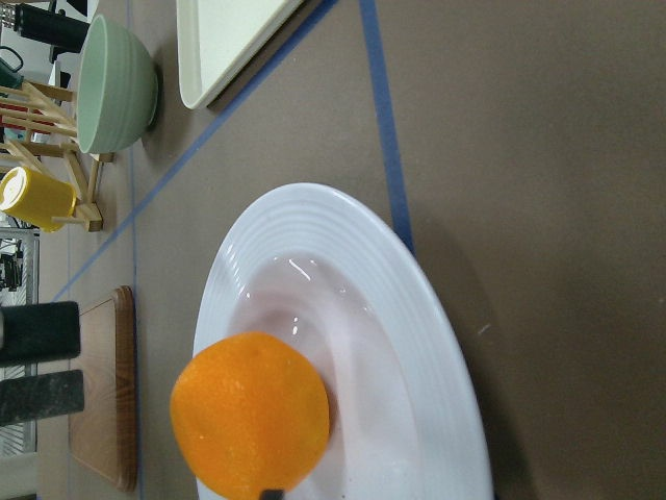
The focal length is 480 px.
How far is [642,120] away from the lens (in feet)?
0.448

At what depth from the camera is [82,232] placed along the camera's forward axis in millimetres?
766

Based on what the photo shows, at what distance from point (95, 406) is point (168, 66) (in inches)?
16.13

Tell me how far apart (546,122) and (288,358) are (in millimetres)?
138

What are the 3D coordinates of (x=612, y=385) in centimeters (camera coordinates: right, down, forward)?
(8.2, 4.0, 14.0)

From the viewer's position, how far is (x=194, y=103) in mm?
370

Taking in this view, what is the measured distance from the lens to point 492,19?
0.584 feet

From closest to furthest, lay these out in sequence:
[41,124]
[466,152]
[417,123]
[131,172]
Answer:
[466,152], [417,123], [131,172], [41,124]

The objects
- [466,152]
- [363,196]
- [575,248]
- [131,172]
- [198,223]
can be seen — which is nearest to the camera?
[575,248]

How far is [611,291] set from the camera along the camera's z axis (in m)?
0.141

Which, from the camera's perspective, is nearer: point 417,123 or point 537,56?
point 537,56

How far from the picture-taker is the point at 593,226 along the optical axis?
14.6 centimetres

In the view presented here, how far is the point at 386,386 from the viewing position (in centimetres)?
19.6

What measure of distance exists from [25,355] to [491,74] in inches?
7.92

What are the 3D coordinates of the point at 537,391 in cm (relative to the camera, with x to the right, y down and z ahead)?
(6.7, 4.7, 15.8)

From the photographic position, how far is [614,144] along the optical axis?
142 millimetres

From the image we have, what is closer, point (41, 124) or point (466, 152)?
point (466, 152)

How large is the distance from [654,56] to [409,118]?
0.094 meters

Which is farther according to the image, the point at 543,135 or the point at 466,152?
the point at 466,152

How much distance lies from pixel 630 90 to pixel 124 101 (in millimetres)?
422

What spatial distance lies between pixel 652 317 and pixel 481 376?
0.200 feet

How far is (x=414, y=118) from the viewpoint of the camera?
0.677 feet

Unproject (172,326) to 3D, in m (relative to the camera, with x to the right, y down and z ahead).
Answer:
(-0.143, 0.070, 0.428)
